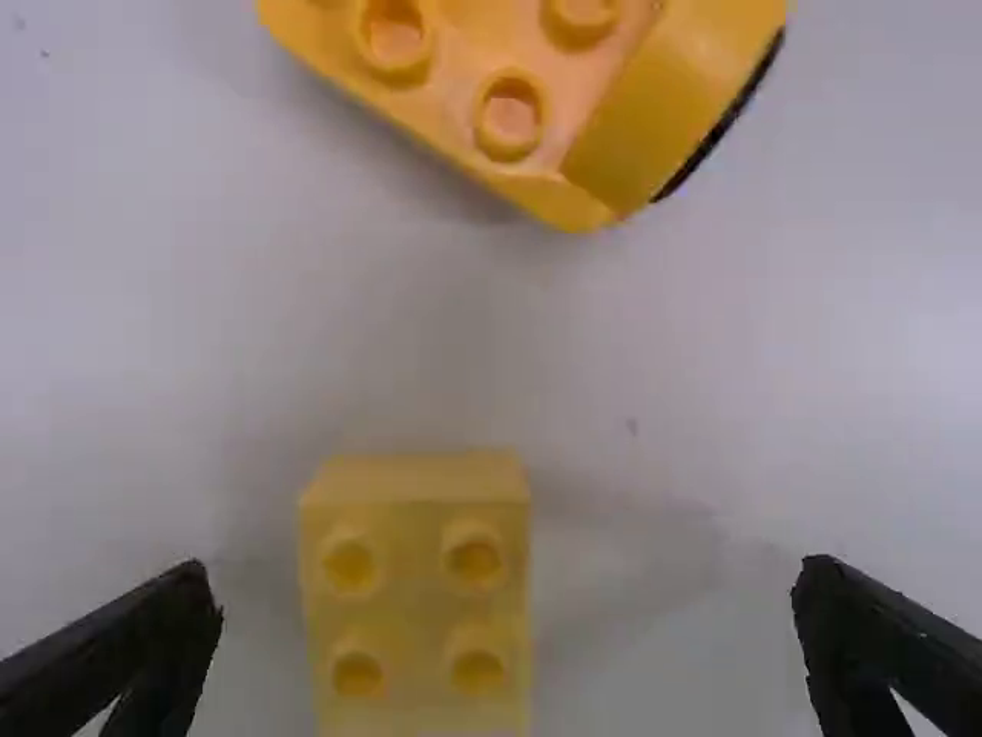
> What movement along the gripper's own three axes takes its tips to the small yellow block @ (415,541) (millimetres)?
13 millimeters left; 16 millimeters up; 6 millimeters back
